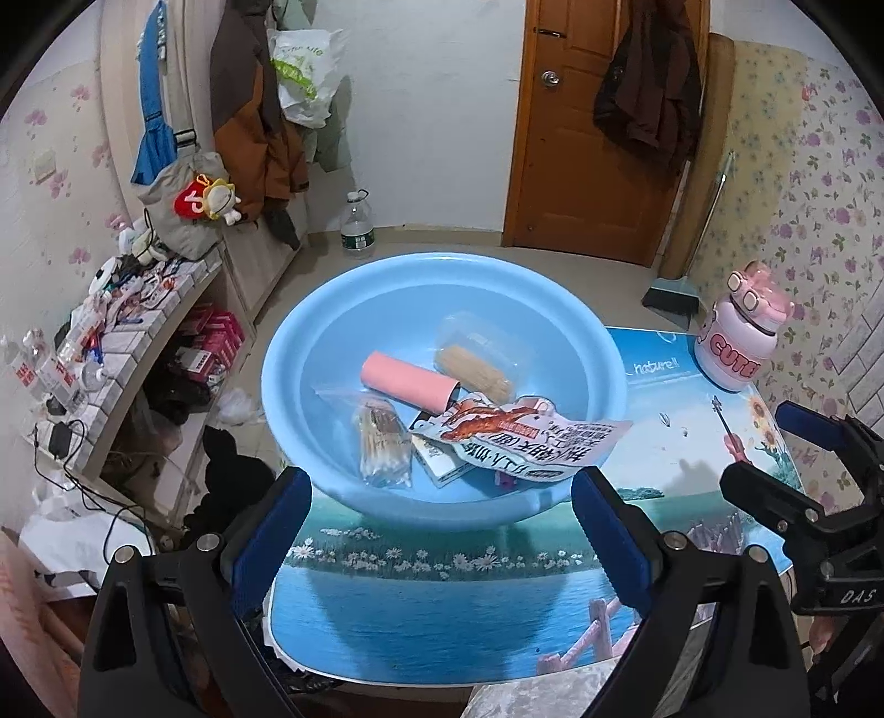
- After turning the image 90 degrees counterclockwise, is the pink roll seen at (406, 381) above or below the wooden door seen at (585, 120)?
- Below
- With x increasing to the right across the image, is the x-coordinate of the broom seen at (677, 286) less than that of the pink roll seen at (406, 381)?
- No
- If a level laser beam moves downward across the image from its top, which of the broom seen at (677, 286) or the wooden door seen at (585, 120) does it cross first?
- The wooden door
